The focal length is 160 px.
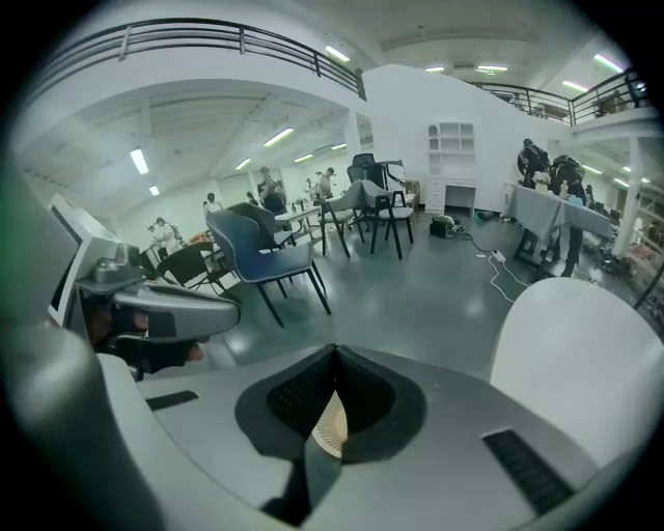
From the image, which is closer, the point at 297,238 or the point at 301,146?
the point at 297,238

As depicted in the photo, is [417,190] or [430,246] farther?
[417,190]

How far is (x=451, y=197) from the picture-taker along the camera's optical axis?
2983 millimetres

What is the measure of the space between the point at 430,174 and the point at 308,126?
3398mm

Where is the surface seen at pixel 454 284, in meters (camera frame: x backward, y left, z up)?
(-1.112, -0.991, -0.133)

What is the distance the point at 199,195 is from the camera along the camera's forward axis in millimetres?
4149

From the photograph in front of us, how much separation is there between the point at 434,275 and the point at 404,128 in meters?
3.632

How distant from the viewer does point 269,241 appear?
49.24 inches

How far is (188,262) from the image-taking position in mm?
945

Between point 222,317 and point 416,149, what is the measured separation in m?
4.307

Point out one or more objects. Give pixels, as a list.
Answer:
- trash can (332, 425)

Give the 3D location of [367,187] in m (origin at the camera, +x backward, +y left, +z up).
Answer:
(-1.544, -0.349, 0.867)

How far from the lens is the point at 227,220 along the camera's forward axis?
2.866ft

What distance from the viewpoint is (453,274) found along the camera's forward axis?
4.023 ft

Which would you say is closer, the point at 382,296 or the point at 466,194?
the point at 382,296

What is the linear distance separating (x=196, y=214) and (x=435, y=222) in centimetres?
673.8

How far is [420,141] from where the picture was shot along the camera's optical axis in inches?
104.98

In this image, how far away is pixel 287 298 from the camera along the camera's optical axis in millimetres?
1364
